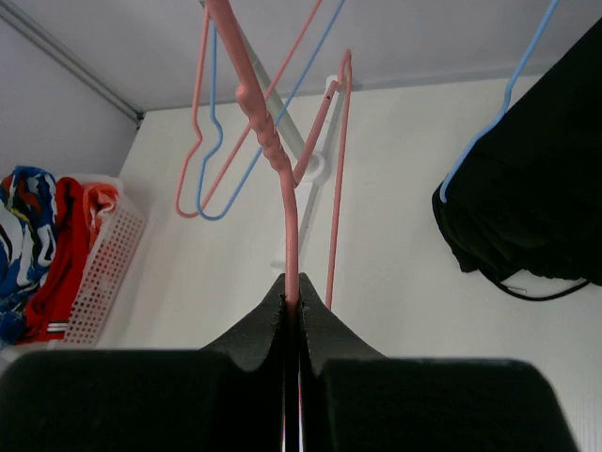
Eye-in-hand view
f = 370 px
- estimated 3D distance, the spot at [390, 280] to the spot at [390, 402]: 48.4 cm
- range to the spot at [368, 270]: 51.7 cm
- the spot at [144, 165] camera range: 83.4 cm
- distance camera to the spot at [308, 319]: 9.7 cm
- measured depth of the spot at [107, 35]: 70.4 cm
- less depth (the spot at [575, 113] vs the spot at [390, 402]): the spot at [390, 402]
